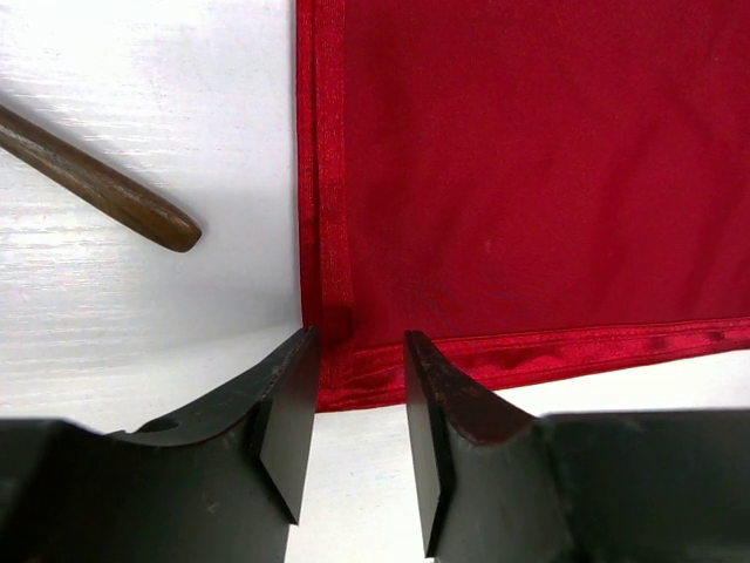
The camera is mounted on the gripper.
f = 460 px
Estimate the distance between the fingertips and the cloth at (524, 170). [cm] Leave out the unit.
8.2

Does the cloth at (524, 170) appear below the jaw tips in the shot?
no

